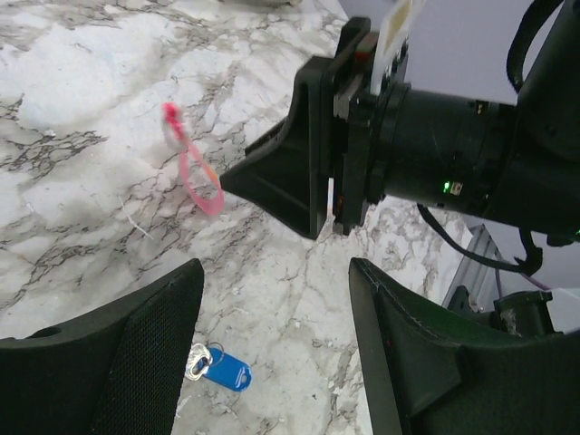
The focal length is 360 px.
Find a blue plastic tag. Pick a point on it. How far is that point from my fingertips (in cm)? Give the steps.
Where the fingertips would meet: pixel (276, 266), depth ≈ 14.9 cm
Blue plastic tag: pixel (228, 372), depth ≈ 27.6 cm
Ahead = object depth - fingertip depth = 27.6 - 14.9 = 12.7 cm
Right of the fingertips ≈ -4.3 cm
Down from the fingertips ≈ 9.8 cm
Total distance = sqrt(ahead^2 + right^2 + down^2) = sqrt(12.7^2 + (-4.3)^2 + 9.8^2) = 16.6 cm
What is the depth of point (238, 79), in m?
0.405
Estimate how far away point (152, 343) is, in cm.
9.2
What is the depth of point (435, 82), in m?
0.663
